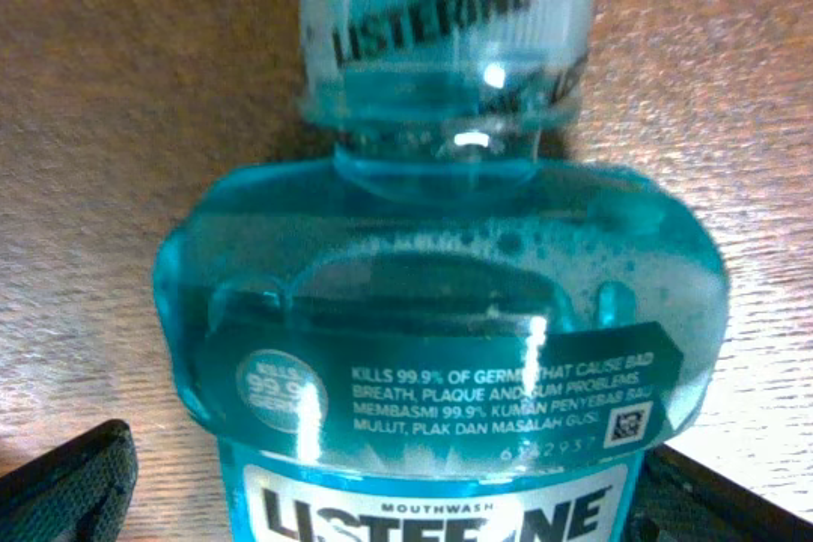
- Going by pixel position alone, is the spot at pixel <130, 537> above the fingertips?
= no
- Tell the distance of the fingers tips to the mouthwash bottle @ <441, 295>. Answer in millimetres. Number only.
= 54
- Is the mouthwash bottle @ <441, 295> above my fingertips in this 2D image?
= yes
